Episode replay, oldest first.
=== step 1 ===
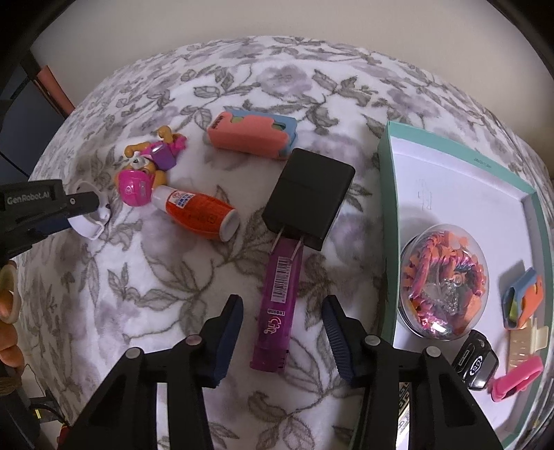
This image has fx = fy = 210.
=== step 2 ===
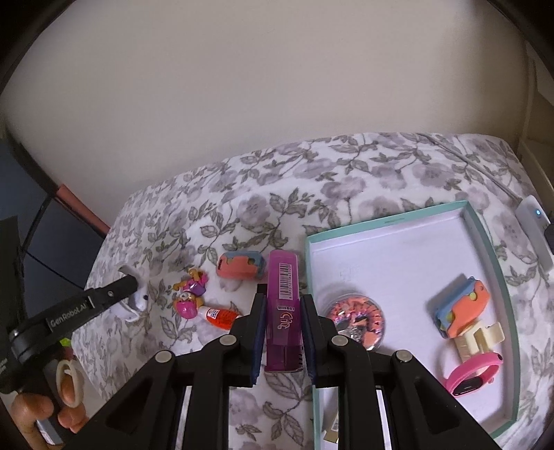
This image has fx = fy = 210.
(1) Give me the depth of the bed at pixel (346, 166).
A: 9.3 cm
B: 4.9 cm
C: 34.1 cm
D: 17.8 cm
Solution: C
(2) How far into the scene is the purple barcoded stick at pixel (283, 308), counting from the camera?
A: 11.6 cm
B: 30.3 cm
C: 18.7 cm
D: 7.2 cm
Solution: A
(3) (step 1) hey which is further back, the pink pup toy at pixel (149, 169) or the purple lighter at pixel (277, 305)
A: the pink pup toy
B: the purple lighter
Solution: A
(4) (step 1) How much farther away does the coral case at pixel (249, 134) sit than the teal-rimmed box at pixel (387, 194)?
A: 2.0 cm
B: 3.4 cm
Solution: A
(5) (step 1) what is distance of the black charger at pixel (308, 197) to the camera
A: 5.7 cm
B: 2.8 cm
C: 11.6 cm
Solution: C
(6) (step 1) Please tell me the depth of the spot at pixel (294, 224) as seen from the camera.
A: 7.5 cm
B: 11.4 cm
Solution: B
